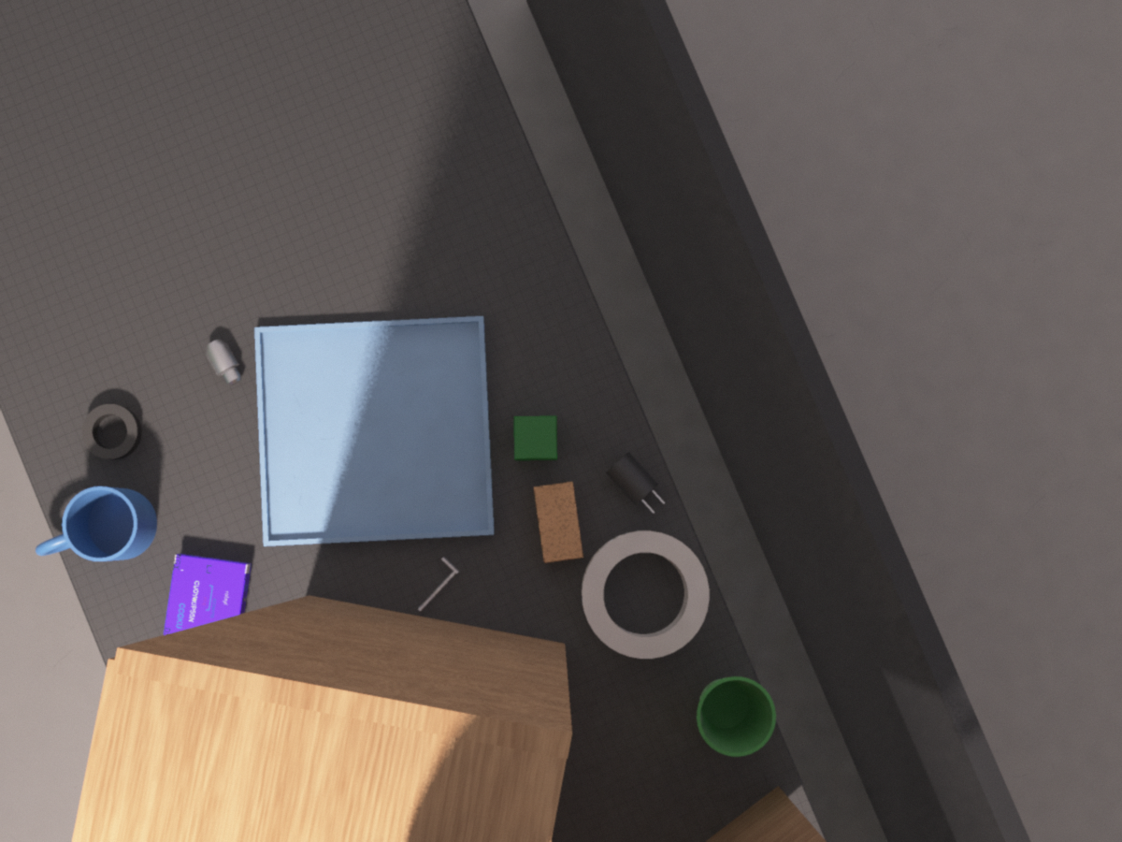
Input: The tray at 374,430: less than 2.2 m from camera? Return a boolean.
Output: true
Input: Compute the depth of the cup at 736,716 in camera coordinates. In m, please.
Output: 1.71
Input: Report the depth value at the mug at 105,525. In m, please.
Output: 1.71
